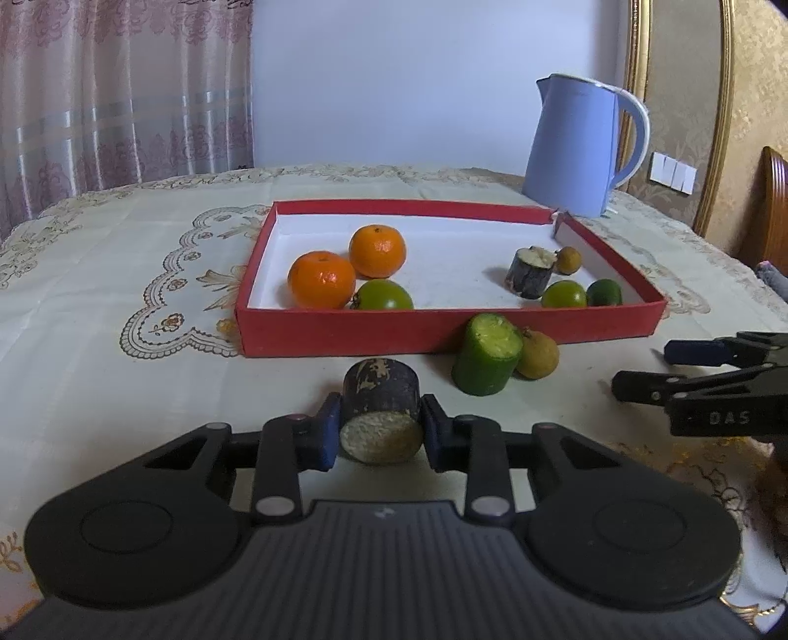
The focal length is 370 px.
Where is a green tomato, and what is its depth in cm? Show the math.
Pixel: (376, 294)
Endpoints: (354, 295), (408, 293)
Apparent size = √((408 - 354)² + (295 - 293)²) = 54 px
True size ≈ 3.2 cm
Depth = focal length · true size / apparent size = 370 · 3.2 / 54 = 21.9 cm
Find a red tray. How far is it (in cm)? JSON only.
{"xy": [272, 332], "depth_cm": 19.1}
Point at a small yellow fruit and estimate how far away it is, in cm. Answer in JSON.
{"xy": [537, 363], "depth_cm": 19.2}
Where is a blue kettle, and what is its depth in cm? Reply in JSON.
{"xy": [570, 172], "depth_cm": 49.3}
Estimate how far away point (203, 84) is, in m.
0.91
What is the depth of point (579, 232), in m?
0.35
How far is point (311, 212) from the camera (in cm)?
33.8
